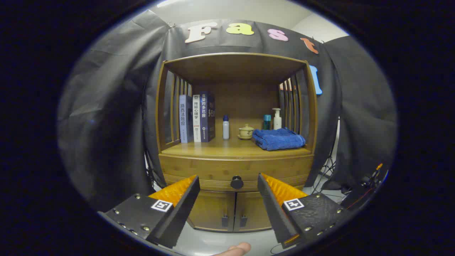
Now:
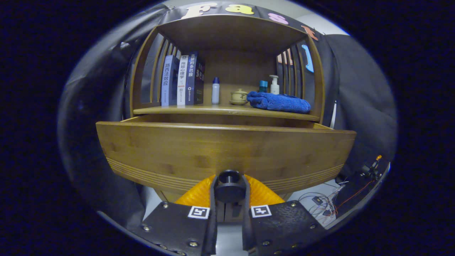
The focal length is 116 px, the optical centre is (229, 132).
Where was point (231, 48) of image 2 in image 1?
[237, 82]
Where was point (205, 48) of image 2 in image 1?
[213, 82]
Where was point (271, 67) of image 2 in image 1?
[274, 96]
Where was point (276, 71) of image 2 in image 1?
[279, 100]
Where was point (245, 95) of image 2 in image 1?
[251, 131]
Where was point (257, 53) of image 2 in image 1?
[259, 84]
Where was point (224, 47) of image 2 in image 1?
[230, 82]
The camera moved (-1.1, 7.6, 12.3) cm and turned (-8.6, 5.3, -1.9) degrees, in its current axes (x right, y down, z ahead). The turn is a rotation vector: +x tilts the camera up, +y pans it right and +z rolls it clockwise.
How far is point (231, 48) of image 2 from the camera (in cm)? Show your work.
In image 1: (237, 82)
Lens distortion: too large to triangulate
Depth ≈ 46.6 cm
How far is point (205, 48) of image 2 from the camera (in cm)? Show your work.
In image 1: (213, 82)
Lens distortion: too large to triangulate
Depth ≈ 45.8 cm
